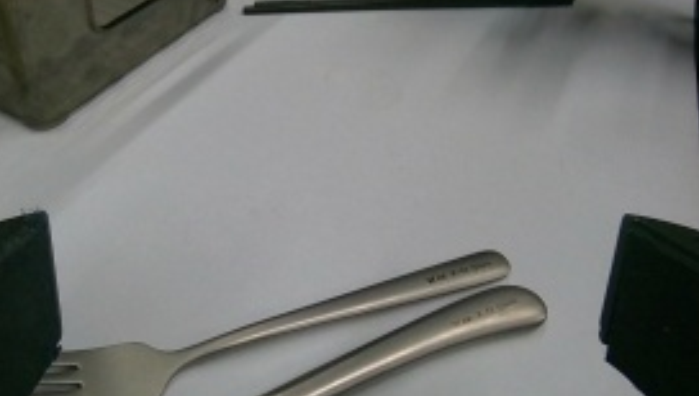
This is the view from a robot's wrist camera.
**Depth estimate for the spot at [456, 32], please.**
~35.2 cm.

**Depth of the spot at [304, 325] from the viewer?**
~18.5 cm.

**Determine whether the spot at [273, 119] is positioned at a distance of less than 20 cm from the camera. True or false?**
False.

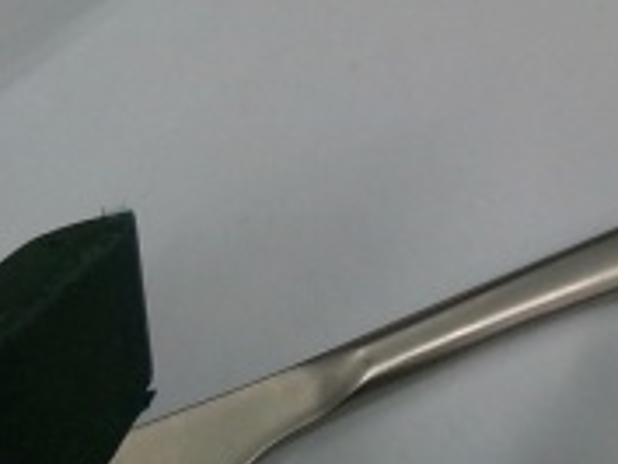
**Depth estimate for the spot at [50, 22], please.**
~19.6 cm.

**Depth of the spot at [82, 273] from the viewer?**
~8.0 cm.

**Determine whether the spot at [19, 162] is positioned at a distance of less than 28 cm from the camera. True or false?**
True.

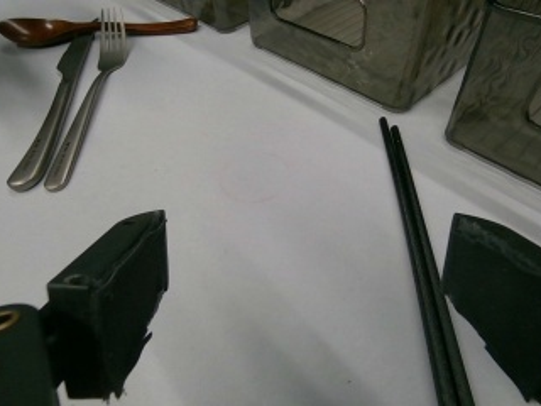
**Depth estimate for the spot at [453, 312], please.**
~14.9 cm.

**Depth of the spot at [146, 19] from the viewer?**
~36.0 cm.

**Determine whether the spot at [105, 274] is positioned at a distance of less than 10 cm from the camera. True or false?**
True.

